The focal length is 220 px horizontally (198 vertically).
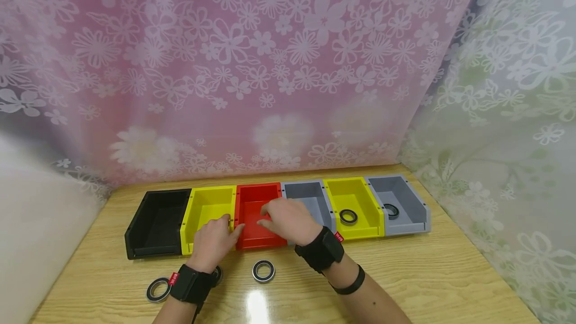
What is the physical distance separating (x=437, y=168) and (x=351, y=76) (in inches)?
16.56

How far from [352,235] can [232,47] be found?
1.795 ft

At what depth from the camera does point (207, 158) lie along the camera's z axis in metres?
0.648

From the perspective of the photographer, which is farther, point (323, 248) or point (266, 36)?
point (266, 36)

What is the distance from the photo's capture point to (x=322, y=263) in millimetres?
357

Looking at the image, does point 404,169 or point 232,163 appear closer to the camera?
point 232,163

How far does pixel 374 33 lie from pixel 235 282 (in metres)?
0.654

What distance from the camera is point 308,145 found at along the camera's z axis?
648 mm

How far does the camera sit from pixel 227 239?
44.2 cm

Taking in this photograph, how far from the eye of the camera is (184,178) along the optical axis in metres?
0.722

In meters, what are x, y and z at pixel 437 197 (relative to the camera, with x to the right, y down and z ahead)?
(0.469, 0.119, 0.663)

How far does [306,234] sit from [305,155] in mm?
352

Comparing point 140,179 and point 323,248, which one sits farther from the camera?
point 140,179

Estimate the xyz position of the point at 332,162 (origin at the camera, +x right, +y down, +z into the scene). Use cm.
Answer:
(15.8, -0.1, 70.4)

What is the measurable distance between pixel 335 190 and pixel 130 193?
0.678 metres

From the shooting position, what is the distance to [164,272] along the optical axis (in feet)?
1.640

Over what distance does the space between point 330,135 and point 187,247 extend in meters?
0.489

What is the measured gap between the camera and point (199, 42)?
0.431 m

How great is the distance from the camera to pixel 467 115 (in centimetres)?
49.0

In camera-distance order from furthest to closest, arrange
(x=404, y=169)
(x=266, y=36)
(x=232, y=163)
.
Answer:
1. (x=404, y=169)
2. (x=232, y=163)
3. (x=266, y=36)

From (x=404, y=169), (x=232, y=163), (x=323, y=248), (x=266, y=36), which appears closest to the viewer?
(x=323, y=248)

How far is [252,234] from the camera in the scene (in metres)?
0.582

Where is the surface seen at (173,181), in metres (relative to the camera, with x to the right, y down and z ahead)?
(-0.376, 0.071, 0.734)
